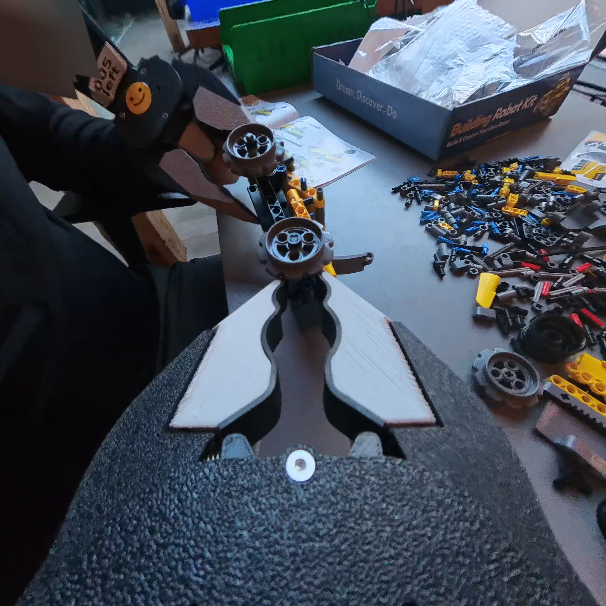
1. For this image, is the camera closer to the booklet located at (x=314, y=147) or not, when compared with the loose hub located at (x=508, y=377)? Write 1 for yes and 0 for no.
0
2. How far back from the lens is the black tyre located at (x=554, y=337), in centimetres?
Depth: 18.0 centimetres.
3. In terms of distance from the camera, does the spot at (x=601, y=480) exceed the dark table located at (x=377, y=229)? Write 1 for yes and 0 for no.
0
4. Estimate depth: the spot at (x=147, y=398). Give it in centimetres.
Depth: 6.9 centimetres.
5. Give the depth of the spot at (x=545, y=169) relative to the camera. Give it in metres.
0.293 metres or so.
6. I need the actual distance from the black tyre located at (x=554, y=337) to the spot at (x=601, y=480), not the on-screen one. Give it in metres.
About 0.084 metres apart.
